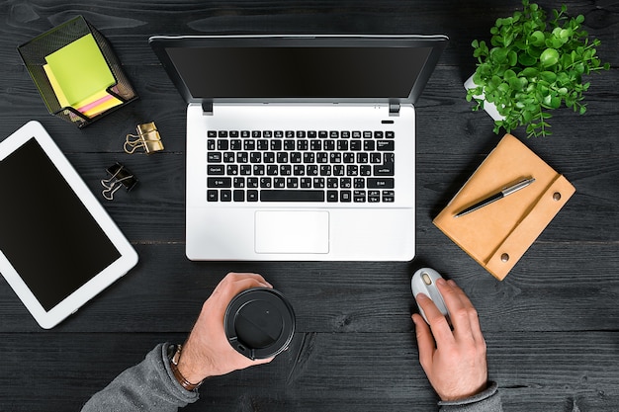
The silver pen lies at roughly 106 cm from the camera.
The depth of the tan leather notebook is 107 cm.
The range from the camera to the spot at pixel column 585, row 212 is 109 cm.
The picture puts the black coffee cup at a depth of 94 cm.
